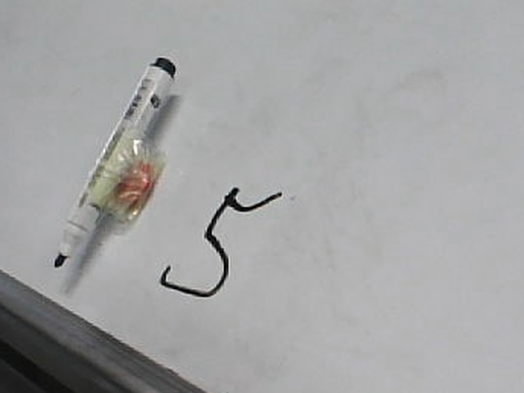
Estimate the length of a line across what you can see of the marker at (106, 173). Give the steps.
True span ≈ 13.1 cm
Edges: (57, 267), (168, 60)
Span in the image = √((168 - 57)² + (267 - 60)²) = 235 px
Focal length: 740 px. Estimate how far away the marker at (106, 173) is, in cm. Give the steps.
Distance = focal length · true span / span in the image = 740 · 13.1 / 235 = 41.3 cm
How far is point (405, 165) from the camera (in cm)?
32.8
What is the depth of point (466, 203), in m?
0.304
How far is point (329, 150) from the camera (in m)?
0.356
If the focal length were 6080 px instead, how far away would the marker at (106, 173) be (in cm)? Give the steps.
Distance = focal length · true span / span in the image = 6080 · 13.1 / 235 = 338.9 cm
